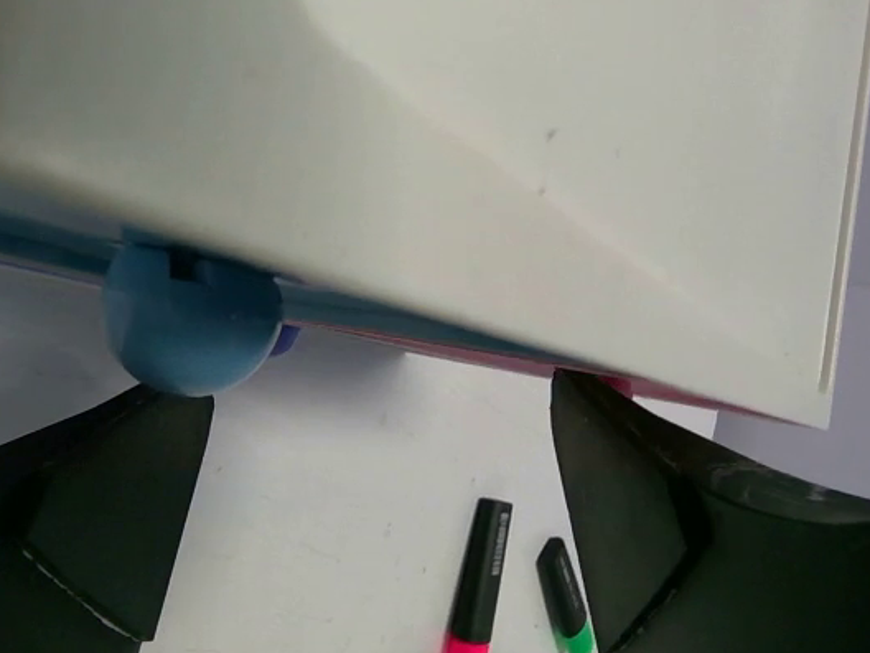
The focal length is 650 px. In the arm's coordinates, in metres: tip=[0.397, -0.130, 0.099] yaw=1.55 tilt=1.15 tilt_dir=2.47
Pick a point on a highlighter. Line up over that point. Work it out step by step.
Highlighter: at (467, 645)
Spot straight below the gripper: (163, 346)
Error right in the image ≈ 0.163 m
Error up in the image ≈ -0.175 m
Image right, in the arm's axes = (cos(yaw), sin(yaw)) = (cos(1.55), sin(1.55)) = (0.021, 1.000)
Image up, in the arm's axes = (-sin(yaw), cos(yaw)) = (-1.000, 0.021)
Move = error right × image right + error up × image up = 0.163 × (0.021, 1.000) + (-0.175) × (-1.000, 0.021) = (0.178, 0.159) m
Goal = tip + move = (0.397, -0.130) + (0.178, 0.159) = (0.575, 0.029) m
Distance to move = √(0.178² + 0.159²) = 0.239 m
Lined up before moving (within 0.02 m)? 0.239 ≥ 0.02, so no
